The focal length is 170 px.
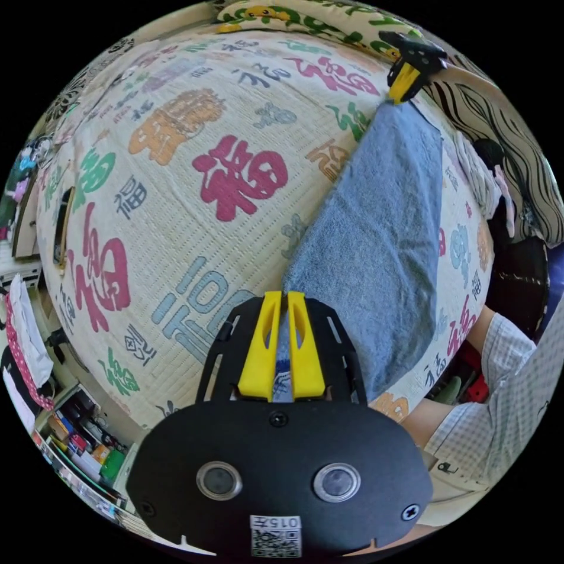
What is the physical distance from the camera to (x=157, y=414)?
21.9 centimetres

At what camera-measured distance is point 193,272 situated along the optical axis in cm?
20.6

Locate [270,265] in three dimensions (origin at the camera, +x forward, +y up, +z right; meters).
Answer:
(0.217, 0.022, -0.015)

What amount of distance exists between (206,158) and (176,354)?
0.30 meters

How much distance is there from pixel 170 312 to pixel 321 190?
277mm

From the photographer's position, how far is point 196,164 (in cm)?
18.8

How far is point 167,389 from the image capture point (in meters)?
0.21

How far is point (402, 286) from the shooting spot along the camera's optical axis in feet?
0.81

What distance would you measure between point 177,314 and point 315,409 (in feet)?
0.74

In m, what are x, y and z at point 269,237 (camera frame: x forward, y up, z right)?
(0.213, 0.058, -0.016)

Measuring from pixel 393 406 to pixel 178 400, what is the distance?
483 mm

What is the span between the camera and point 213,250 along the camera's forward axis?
20.6cm

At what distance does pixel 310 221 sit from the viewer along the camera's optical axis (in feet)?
0.71

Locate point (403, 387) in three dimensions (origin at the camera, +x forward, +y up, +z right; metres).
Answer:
(0.279, -0.245, 0.287)

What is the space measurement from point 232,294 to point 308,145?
0.25 meters

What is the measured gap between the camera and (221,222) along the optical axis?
20.3cm

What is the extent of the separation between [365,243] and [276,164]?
6.79 inches

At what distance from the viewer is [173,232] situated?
0.20m
